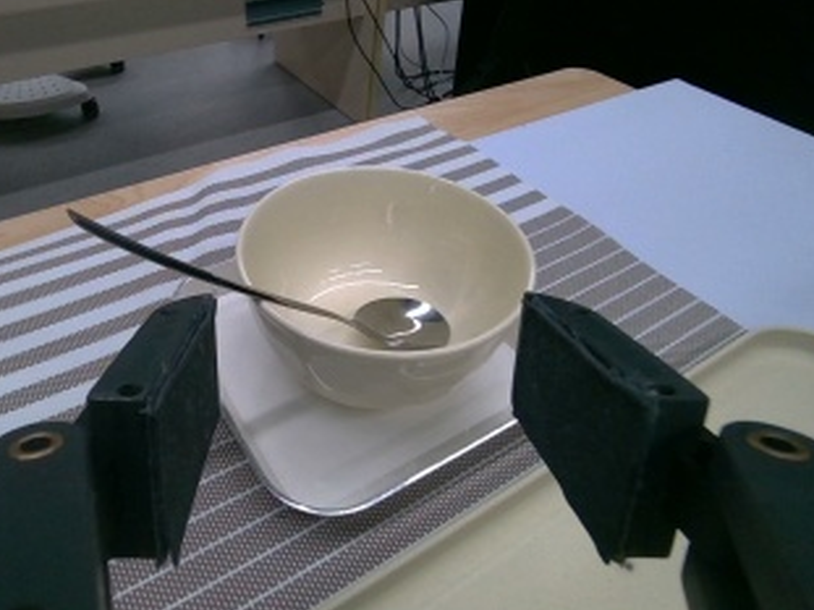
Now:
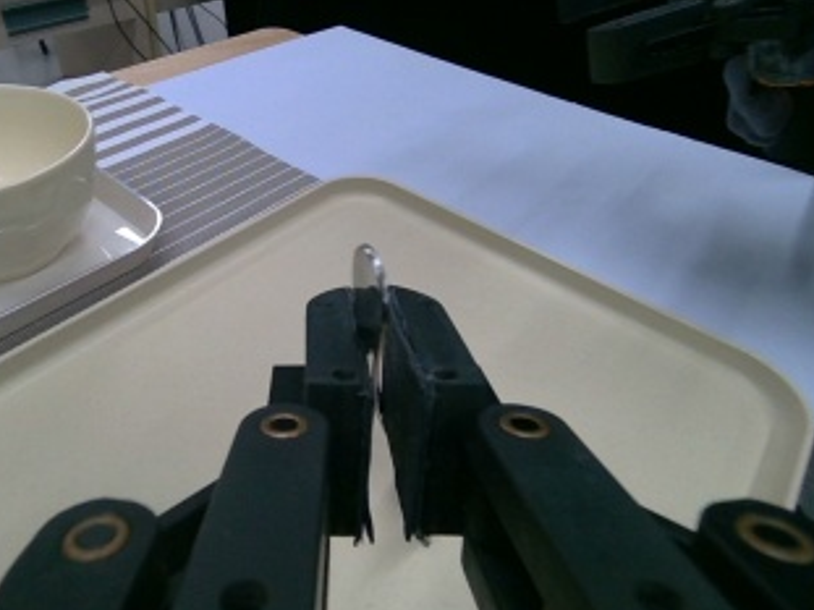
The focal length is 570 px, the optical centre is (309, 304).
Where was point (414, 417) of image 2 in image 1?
on the gripper
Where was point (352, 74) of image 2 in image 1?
[713, 152]
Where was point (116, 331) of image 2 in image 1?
[533, 513]
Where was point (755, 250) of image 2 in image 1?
out of view
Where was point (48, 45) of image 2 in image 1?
[264, 31]
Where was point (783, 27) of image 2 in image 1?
out of view
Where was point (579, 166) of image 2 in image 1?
out of view
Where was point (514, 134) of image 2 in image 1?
out of view
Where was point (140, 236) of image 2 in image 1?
hidden
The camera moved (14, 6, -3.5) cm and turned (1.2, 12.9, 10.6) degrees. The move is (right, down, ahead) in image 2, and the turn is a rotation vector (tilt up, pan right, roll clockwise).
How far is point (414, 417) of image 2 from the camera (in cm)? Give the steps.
Match in image 1: it moves with the camera, so can't triangulate
Estimated depth ≈ 7.7 cm
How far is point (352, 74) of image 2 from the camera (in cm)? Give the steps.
Match in image 1: (713, 152)
Lens distortion: small
With the camera's turn undone = (713, 152) rotated by (-1.2, -12.9, -10.6) degrees = (515, 129)
Parallax in x = 515 - 352 = 163 px
Pixels from centre = 515 - 309 = 206 px
Depth = (focal length · move right - pixels from centre · move ahead) / parallax = (570 · 14 - 206 · (-3.5)) / 163 = (7980 - (-721)) / 163 = 8701 / 163 = 53.4 cm
